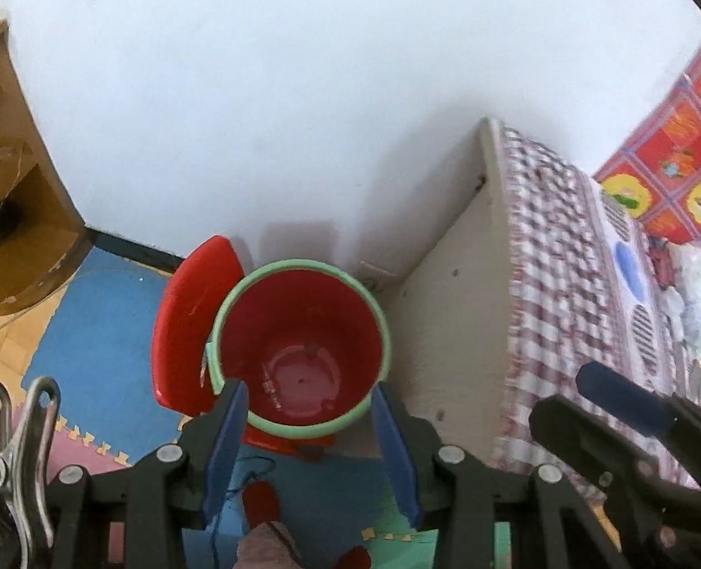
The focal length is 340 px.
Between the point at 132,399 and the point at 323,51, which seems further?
the point at 132,399

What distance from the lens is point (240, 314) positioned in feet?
1.63

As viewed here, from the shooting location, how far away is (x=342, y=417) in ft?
1.30

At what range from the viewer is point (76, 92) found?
15.35 inches

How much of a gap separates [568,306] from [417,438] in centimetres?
23.2

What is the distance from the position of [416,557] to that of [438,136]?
1.05 m

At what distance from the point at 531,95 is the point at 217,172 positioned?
0.51 m

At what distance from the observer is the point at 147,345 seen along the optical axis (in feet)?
2.67

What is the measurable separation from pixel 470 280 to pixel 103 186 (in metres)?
0.78

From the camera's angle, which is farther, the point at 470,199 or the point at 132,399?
the point at 132,399

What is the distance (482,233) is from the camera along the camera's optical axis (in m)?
0.42

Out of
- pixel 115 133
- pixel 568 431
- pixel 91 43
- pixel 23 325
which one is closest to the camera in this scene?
pixel 568 431

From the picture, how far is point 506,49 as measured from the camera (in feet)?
0.94

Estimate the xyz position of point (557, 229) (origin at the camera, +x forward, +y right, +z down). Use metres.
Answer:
(0.289, 0.204, -0.055)

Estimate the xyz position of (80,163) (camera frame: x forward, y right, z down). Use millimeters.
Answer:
(558, -594, -286)

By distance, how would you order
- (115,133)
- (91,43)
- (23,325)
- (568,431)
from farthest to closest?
(23,325), (115,133), (91,43), (568,431)

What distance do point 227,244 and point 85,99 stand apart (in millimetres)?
396

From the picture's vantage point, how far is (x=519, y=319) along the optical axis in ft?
0.73

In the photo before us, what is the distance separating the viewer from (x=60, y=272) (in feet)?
2.48

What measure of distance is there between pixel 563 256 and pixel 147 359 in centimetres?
94.1

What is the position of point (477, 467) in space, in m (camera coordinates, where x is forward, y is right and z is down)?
(0.070, 0.032, 0.043)

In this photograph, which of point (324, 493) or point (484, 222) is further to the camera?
point (324, 493)

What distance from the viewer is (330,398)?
2.134 ft
